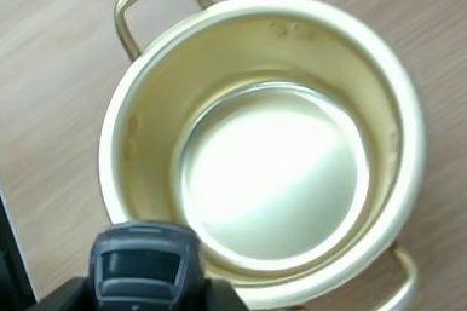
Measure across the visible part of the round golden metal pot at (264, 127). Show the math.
True size ≈ 16.5 cm
Edge pixels: (100, 140), (421, 177)
Size in the image = √((421 − 100)² + (177 − 140)²) = 323 px
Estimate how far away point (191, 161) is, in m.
0.313
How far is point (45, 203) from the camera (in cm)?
34.5
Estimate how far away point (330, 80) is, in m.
0.281
